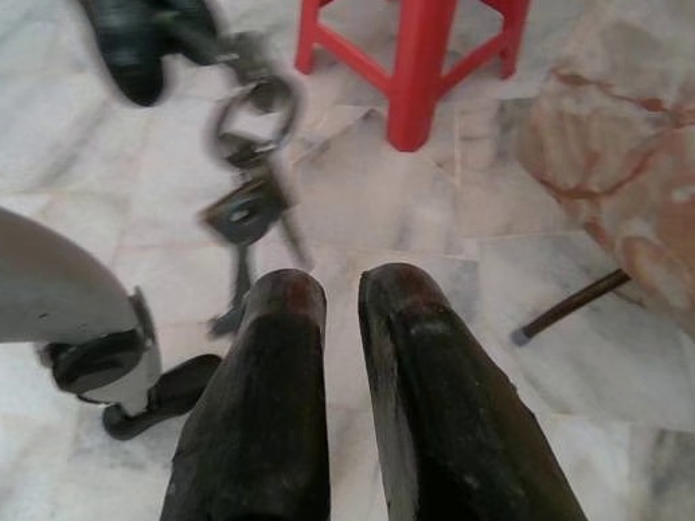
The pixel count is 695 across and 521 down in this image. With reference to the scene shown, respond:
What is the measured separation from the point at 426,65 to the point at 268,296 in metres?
0.879

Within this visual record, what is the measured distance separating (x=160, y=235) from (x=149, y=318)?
0.449 m

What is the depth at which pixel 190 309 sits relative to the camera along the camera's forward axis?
87.8 centimetres

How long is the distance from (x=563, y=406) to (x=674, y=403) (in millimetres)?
172

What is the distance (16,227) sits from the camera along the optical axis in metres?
0.341

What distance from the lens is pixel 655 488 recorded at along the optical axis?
79.0 centimetres

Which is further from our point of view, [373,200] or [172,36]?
[373,200]

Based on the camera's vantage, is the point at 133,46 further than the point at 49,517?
No

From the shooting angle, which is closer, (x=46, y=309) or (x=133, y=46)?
(x=133, y=46)

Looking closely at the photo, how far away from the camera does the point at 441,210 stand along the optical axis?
3.230 ft

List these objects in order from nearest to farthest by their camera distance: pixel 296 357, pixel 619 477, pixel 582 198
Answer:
pixel 296 357 → pixel 582 198 → pixel 619 477

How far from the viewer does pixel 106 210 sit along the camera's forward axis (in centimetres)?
96.8

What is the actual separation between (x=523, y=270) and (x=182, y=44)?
2.802 ft

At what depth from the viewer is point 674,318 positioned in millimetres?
642

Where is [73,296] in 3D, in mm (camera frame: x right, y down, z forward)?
(-200, 26, 384)

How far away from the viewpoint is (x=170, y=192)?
98.8 centimetres

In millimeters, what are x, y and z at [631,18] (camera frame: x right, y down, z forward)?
(265, -228, 517)

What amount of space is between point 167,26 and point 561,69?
1.843ft

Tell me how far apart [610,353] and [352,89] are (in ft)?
2.267

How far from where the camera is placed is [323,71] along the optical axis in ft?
3.729

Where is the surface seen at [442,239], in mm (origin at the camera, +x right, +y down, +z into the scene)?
(165, -38, 957)

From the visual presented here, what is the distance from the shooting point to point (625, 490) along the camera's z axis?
78.6 centimetres

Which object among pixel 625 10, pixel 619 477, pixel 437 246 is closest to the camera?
pixel 625 10
